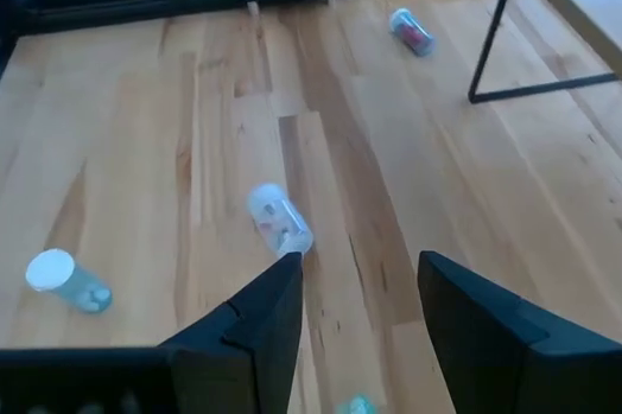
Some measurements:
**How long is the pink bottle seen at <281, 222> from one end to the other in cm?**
6.3cm

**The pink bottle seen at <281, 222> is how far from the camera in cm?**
31.2cm

